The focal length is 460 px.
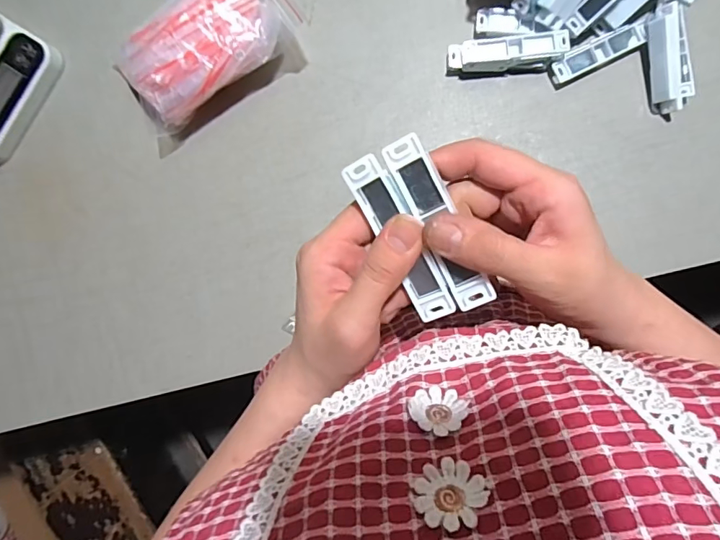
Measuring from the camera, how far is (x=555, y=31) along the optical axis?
40.9 cm

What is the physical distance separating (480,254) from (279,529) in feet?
0.471

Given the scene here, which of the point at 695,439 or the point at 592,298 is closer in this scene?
the point at 695,439

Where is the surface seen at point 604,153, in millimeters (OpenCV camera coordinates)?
(234, -112, 433)

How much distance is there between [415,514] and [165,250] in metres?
0.400

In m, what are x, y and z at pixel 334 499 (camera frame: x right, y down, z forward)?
(-0.010, 0.088, 0.185)

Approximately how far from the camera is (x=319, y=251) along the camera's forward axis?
9.91 inches

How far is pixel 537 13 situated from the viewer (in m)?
0.413

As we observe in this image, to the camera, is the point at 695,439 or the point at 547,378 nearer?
the point at 695,439

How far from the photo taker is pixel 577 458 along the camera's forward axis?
0.169 m

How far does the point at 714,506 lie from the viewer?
14.8cm

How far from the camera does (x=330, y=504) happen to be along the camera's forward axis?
183mm

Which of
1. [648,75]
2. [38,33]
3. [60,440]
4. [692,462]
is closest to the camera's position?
[692,462]

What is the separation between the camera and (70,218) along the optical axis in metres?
0.501

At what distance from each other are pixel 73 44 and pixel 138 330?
0.317 m

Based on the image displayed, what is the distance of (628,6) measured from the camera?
40.0cm

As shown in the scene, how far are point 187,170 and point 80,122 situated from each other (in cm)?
13.6

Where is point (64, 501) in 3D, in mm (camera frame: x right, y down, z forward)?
(-503, 391, 820)

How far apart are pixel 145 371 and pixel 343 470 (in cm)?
36.9

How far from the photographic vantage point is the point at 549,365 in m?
0.209

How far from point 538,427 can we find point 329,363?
11.2 cm

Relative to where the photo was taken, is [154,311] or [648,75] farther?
[154,311]

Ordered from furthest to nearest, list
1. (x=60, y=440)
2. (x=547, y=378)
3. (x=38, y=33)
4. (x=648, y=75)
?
(x=60, y=440) > (x=38, y=33) > (x=648, y=75) > (x=547, y=378)
